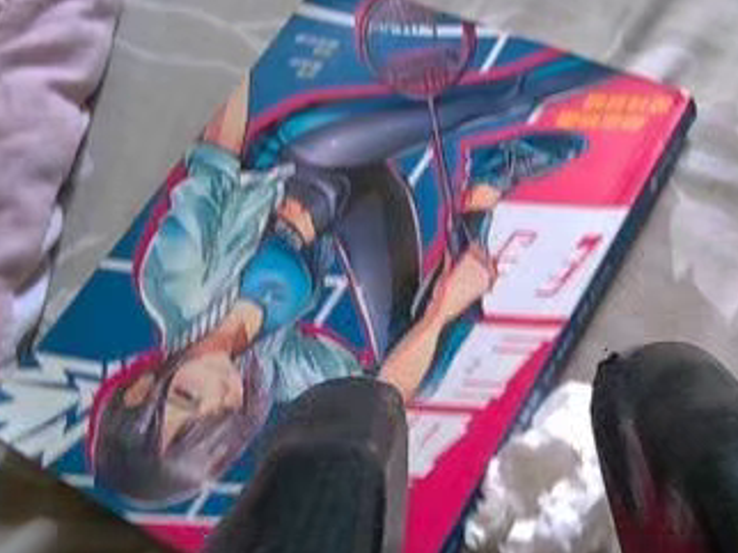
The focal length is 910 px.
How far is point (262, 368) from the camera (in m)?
0.262
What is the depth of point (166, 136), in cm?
30.5
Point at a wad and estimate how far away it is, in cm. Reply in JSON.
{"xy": [532, 501], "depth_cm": 23.3}
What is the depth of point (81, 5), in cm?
31.0
